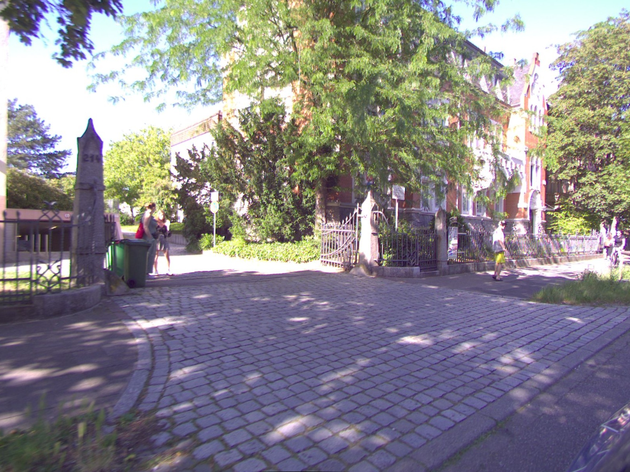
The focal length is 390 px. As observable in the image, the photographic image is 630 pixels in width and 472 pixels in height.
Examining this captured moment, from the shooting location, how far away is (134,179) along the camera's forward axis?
4808 centimetres

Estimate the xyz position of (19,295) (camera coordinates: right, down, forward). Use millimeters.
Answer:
(-4120, 807, 5298)

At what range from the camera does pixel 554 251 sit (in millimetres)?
21389

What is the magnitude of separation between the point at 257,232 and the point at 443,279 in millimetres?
8272

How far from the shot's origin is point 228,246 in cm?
1777

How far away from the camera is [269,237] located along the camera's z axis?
16.3 m

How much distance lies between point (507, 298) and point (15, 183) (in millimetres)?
30155

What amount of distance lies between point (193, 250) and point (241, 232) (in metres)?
4.33

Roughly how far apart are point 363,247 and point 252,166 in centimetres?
623

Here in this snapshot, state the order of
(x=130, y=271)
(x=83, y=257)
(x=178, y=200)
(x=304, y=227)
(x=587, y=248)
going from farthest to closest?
(x=587, y=248)
(x=178, y=200)
(x=304, y=227)
(x=130, y=271)
(x=83, y=257)

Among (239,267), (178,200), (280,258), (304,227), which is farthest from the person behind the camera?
(178,200)

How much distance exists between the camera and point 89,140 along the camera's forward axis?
646cm

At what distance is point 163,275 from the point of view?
30.3 ft

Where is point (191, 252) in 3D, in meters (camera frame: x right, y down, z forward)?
(-6.51, 0.82, 20.25)

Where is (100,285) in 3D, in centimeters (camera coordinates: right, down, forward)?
(-365, 81, 651)

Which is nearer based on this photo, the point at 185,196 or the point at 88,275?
the point at 88,275

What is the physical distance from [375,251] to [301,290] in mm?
4221

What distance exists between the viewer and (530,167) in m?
29.7

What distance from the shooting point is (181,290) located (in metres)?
7.27

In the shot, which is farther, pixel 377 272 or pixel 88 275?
pixel 377 272

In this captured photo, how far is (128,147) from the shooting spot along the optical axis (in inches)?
2040

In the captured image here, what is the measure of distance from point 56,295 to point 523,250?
20.5 m

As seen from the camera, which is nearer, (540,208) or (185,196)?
(185,196)
